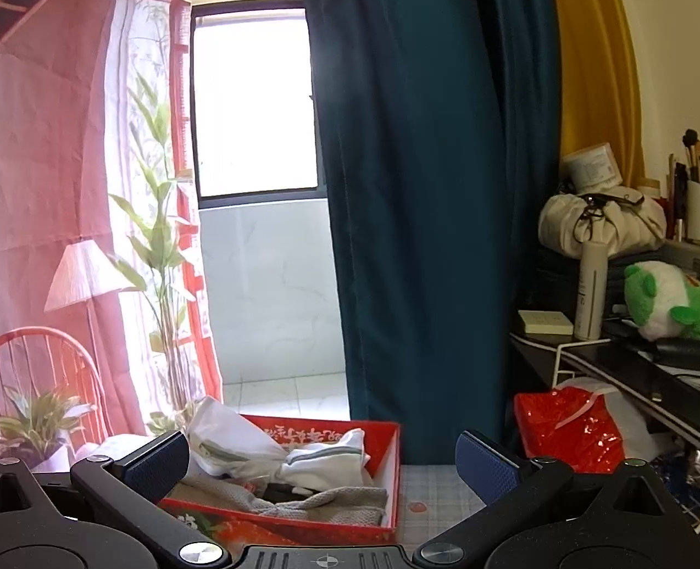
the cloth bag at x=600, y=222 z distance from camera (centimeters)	57.8
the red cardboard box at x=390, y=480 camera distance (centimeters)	47.2
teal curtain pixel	x=425, y=200
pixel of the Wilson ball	can't see any Wilson ball
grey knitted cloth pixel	x=335, y=502
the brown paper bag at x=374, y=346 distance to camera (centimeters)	no brown paper bag visible
